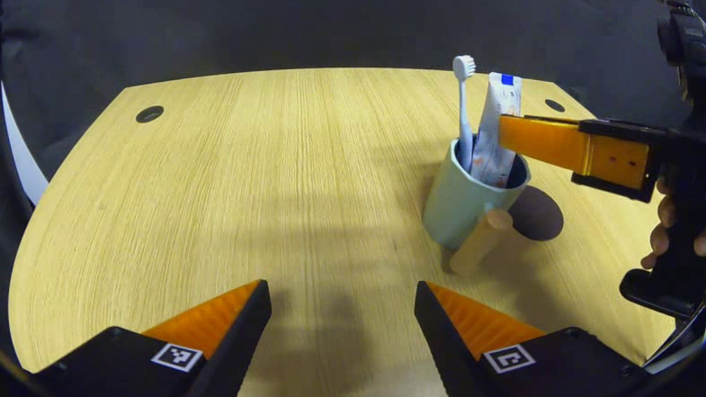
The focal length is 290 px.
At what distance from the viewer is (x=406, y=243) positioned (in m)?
0.29

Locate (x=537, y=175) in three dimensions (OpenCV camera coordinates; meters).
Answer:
(0.282, -0.031, 0.374)

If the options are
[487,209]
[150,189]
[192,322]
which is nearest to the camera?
[192,322]

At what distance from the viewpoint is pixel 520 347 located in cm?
7.6

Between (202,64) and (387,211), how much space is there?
47.6 centimetres

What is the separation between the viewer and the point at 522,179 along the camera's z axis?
221 mm

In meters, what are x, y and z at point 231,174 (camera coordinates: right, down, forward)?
(-0.148, -0.031, 0.329)

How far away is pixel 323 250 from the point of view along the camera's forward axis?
27.8cm

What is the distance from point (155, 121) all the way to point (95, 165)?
0.440 feet

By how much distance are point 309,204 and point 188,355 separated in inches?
9.73

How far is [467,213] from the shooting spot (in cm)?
23.6

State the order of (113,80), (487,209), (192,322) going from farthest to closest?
(113,80)
(487,209)
(192,322)

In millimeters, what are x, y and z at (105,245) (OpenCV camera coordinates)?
(-283, 75, 238)

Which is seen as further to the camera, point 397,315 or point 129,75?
point 129,75

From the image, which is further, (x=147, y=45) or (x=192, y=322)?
(x=147, y=45)

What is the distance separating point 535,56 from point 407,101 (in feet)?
1.36

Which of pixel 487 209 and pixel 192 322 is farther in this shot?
pixel 487 209

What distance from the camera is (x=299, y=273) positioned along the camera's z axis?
0.26 metres

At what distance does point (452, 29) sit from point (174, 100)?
22.33 inches

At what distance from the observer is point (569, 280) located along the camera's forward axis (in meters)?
0.26

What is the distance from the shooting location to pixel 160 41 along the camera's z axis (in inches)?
14.95

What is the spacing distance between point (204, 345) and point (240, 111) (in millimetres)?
414

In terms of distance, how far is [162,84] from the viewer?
458mm
